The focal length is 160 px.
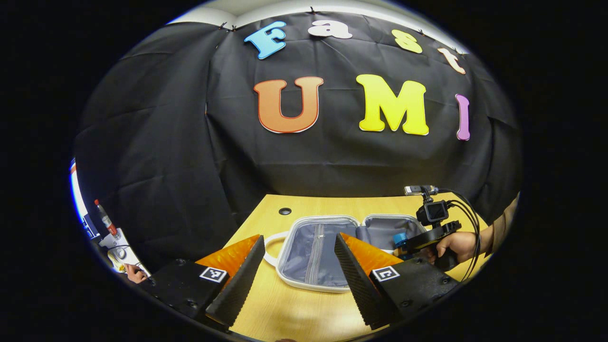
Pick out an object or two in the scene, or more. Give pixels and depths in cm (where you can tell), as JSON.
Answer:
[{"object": "open suitcase", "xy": [318, 251], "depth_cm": 32.5}, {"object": "red-tipped pen", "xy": [104, 221]}, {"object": "blue bottle", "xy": [400, 237]}]

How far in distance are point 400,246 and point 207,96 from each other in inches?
37.58

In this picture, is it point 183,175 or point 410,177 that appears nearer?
point 183,175

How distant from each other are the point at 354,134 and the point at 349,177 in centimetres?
20.6

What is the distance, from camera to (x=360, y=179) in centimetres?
62.4

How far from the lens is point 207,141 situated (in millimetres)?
570

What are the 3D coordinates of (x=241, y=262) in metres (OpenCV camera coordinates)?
(-0.045, 0.074, 0.084)

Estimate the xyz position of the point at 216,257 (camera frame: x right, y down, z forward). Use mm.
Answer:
(-65, 73, 83)

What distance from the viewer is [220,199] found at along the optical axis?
0.647m

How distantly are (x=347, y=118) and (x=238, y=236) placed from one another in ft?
2.043

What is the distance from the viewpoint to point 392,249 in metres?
0.326

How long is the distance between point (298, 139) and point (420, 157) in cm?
56.6

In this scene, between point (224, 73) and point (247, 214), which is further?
point (247, 214)

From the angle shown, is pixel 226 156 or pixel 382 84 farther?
pixel 226 156

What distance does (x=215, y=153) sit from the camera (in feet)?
2.003

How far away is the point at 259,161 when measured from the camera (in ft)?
2.144

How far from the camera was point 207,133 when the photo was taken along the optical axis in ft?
1.842

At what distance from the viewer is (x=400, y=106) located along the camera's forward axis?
0.471 m
